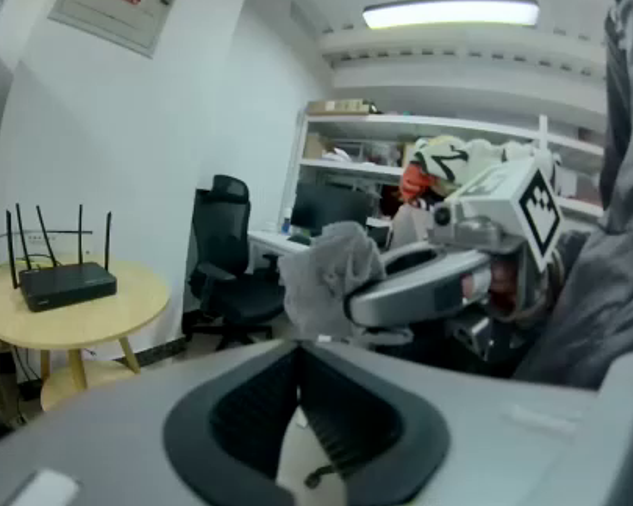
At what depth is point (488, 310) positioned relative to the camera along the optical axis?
0.582 feet

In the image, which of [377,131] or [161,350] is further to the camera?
[377,131]

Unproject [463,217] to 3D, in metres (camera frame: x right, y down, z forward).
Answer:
(0.116, -0.026, 0.172)

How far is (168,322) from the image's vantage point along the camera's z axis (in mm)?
1121

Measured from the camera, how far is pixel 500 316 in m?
0.173

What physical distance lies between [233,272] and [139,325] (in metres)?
0.976

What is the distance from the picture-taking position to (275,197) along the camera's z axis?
1.955 meters

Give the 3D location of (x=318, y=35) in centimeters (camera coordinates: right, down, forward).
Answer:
(6.8, -223.6, 186.7)

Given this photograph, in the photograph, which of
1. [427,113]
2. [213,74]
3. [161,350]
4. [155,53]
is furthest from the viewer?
[427,113]

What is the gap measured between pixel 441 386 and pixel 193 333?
1618mm

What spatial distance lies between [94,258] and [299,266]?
1.021 m

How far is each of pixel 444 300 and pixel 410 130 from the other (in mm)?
2018

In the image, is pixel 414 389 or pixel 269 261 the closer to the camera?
pixel 414 389

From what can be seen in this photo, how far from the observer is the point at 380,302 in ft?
0.491

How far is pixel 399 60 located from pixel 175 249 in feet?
9.221

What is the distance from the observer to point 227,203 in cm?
135.0

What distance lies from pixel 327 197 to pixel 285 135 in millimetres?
710

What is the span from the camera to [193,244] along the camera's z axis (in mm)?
1257

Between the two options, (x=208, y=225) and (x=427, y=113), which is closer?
(x=208, y=225)

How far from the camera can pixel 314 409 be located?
0.099 m

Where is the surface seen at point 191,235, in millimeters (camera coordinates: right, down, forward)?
(-687, -93, 1188)

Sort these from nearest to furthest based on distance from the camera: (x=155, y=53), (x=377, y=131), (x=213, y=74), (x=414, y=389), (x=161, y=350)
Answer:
(x=414, y=389), (x=155, y=53), (x=213, y=74), (x=161, y=350), (x=377, y=131)

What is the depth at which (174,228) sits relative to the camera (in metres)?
1.017
